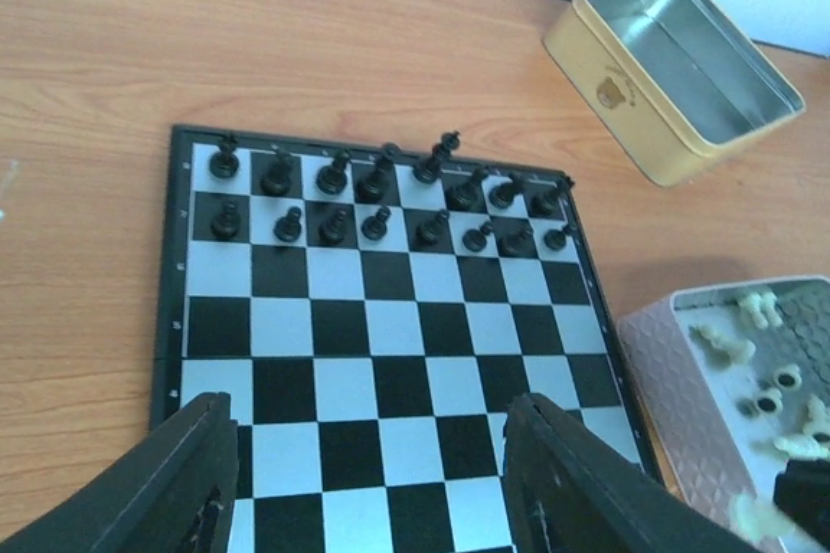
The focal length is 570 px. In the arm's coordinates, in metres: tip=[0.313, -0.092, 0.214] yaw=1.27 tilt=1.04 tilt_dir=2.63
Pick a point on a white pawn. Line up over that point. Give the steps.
White pawn: pixel (738, 349)
Where the gripper would land: (231, 522)
Error right in the picture ≈ 0.341 m
Error up in the picture ≈ 0.118 m
Picture right, in the arm's axes = (cos(yaw), sin(yaw)) = (cos(1.27), sin(1.27)) = (0.296, 0.955)
Picture up, in the arm's axes = (-sin(yaw), cos(yaw)) = (-0.955, 0.296)
Move = error right · picture right + error up · picture up = 0.341 · (0.296, 0.955) + 0.118 · (-0.955, 0.296) = (-0.012, 0.361) m
Target = tip + move = (0.313, -0.092) + (-0.012, 0.361) = (0.301, 0.269) m
Length of the move = √((-0.012)² + 0.361²) = 0.361 m
Lined up already (within 0.02 m)? 0.361 ≥ 0.02, so no
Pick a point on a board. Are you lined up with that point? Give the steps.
Board: pixel (373, 360)
Where the gripper would land: (231, 522)
Error right in the picture ≈ 0.065 m
Error up in the picture ≈ 0.079 m
Picture right, in the arm's axes = (cos(yaw), sin(yaw)) = (cos(1.27), sin(1.27)) = (0.296, 0.955)
Picture up, in the arm's axes = (-sin(yaw), cos(yaw)) = (-0.955, 0.296)
Move = error right · picture right + error up · picture up = 0.065 · (0.296, 0.955) + 0.079 · (-0.955, 0.296) = (-0.056, 0.085) m
Target = tip + move = (0.313, -0.092) + (-0.056, 0.085) = (0.257, -0.007) m
Length of the move = √((-0.056)² + 0.085²) = 0.102 m
Lined up (within 0.02 m)? 0.102 ≥ 0.02, so no
